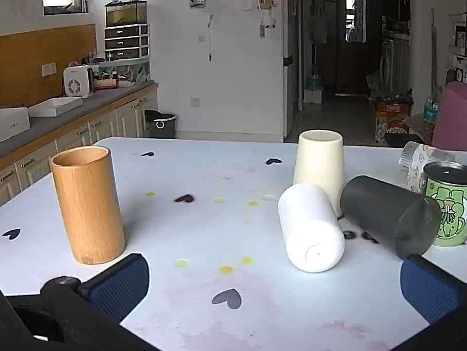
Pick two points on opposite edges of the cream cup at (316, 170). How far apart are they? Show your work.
True size ≈ 6.3 cm
Edges: (294, 167), (344, 174)
Size in pixels = √((344 - 294)² + (174 - 167)²) = 50 px
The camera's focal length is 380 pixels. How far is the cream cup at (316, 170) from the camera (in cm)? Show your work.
Distance = focal length × true size / size in pixels = 380 × 6.3 / 50 = 47.9 cm
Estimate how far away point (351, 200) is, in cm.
44.8
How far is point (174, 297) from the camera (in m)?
0.343
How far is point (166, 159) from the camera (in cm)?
69.3
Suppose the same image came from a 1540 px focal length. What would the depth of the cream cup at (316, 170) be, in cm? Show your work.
Distance = focal length × true size / size in pixels = 1540 × 6.3 / 50 = 194.0 cm
